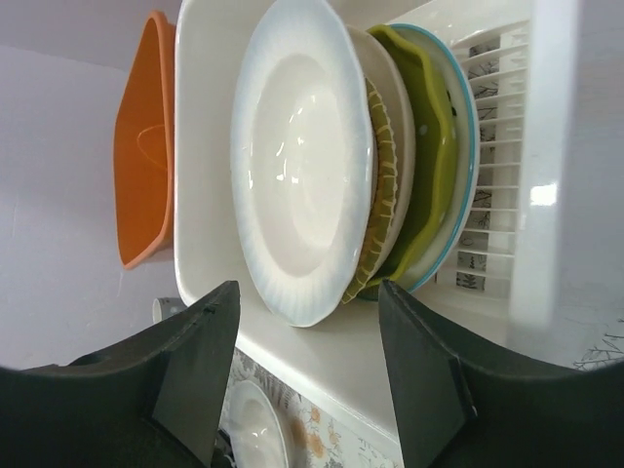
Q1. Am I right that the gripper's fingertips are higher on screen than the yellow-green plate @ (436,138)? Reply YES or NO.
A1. NO

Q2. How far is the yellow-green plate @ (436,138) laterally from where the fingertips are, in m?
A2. right by 0.073 m

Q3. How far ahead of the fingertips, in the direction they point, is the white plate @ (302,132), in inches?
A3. 5.9 in

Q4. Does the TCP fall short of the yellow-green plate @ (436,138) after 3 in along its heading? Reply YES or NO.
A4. YES

